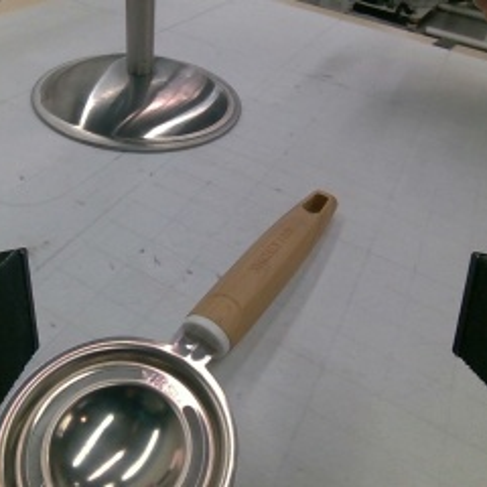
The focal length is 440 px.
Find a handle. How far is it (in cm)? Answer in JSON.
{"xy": [228, 309], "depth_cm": 16.7}
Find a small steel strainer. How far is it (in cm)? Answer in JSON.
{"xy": [116, 421], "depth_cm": 15.0}
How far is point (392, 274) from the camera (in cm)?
22.0
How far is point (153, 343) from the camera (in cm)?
16.1
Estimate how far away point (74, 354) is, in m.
0.16
